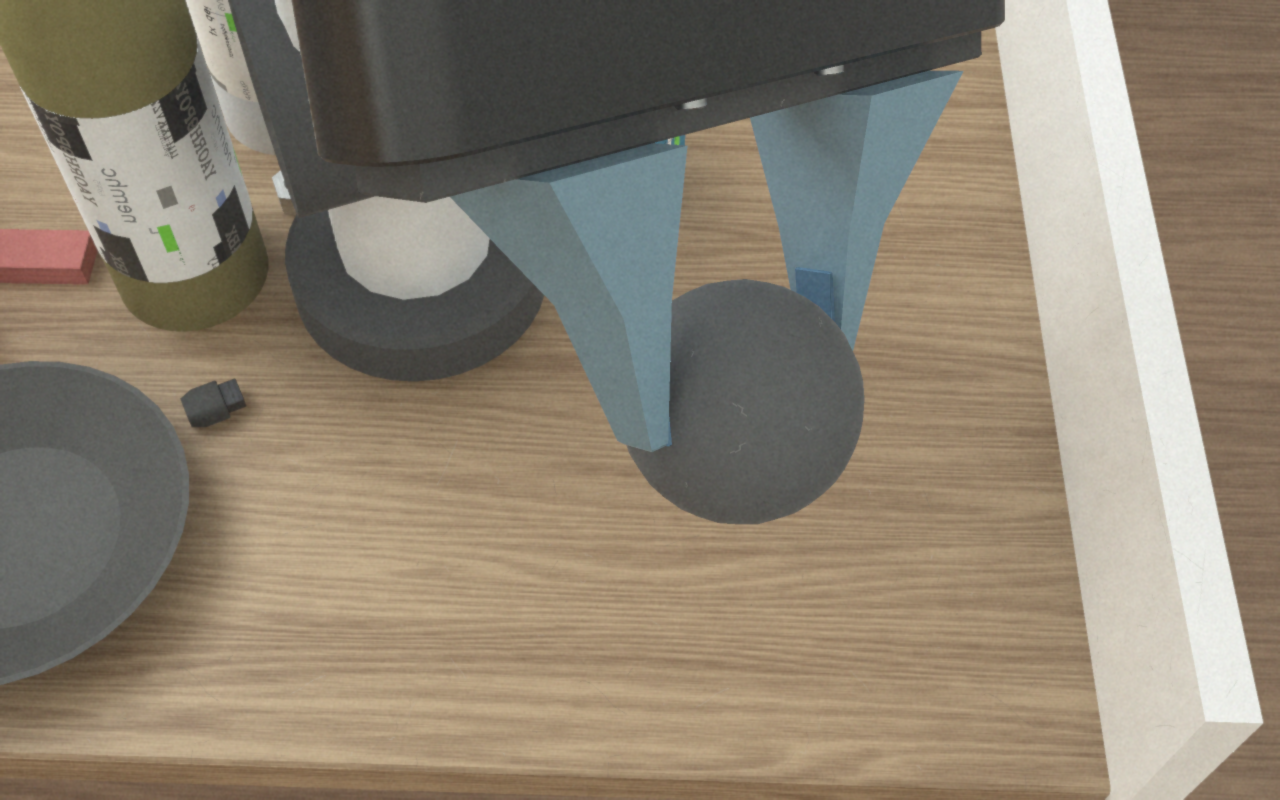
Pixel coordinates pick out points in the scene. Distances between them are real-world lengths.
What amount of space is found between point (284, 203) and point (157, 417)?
14.7 cm

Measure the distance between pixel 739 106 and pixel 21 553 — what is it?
0.520 m

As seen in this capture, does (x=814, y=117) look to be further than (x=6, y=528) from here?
No

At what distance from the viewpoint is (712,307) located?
246 mm

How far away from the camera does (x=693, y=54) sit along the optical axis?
0.216 meters

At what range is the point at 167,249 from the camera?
66.8 cm

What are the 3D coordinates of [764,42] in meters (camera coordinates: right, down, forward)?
(0.020, -0.056, 0.227)

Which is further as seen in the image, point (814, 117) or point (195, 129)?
point (195, 129)

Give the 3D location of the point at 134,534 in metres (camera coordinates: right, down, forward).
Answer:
(-0.227, 0.060, 0.648)

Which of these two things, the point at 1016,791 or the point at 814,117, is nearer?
the point at 814,117

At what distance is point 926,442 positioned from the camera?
2.264 ft

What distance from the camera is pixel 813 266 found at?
0.268m

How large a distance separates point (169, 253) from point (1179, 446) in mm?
451

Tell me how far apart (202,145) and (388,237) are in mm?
90

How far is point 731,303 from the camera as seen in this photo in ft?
0.807

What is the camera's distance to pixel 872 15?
0.245 m

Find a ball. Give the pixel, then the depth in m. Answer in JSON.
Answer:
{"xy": [754, 404], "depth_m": 0.238}

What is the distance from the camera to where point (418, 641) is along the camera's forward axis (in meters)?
0.631
